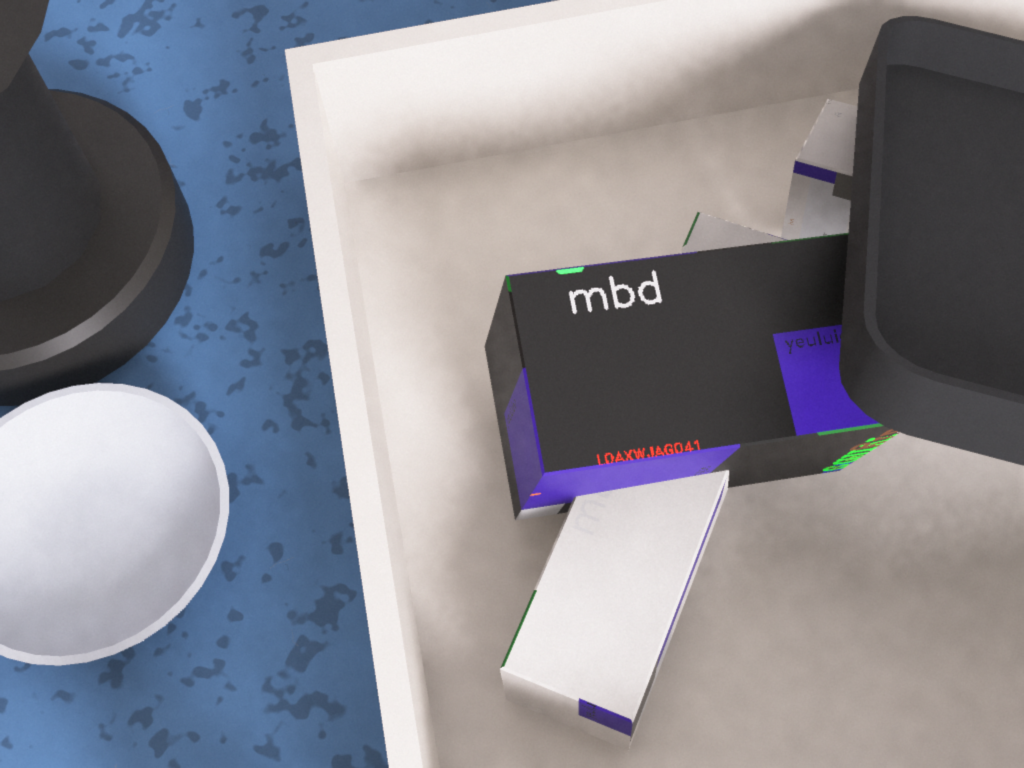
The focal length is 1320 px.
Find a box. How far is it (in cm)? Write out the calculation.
Pixel: (674, 372)
Opposite edges: (671, 255), (704, 473)
Size in pixels = sqrt((704 - 671)^2 + (473 - 255)^2) = 220 px
True size ≈ 6.9 cm
Distance from the camera = focal length * true size / size in pixels = 1320 * 6.9 / 220 = 41.4 cm
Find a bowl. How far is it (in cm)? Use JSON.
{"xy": [103, 520], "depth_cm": 47.3}
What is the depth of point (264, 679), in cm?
44.8
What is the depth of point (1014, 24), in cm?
52.8
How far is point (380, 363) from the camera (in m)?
0.498
